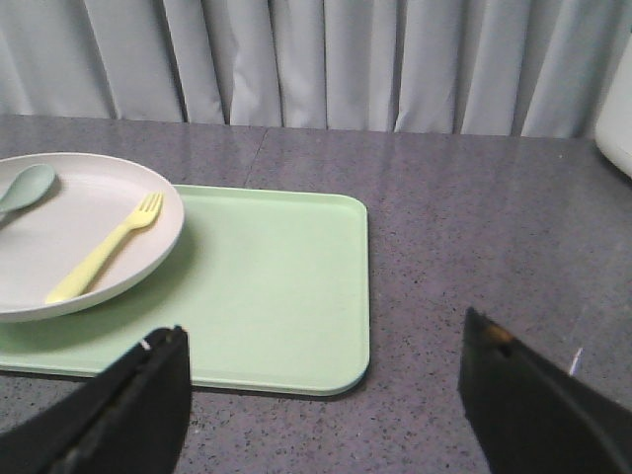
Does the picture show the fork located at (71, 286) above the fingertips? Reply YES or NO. YES.
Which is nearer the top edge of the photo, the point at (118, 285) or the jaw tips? The point at (118, 285) is closer to the top edge than the jaw tips.
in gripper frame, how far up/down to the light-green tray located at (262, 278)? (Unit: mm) Move 124 millimetres down.
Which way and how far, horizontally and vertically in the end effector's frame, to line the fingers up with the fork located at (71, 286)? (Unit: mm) The in-plane displacement from the gripper axis to the fork located at (71, 286) amounts to 208 millimetres left and 123 millimetres down.
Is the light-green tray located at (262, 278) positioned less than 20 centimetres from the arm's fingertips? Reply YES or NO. NO
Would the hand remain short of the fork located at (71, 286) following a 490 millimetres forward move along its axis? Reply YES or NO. NO
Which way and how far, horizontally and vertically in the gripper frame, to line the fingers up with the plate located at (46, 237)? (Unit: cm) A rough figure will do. Move the gripper 26 centimetres left and 11 centimetres down.
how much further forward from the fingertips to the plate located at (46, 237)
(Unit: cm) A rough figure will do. Approximately 34 centimetres.
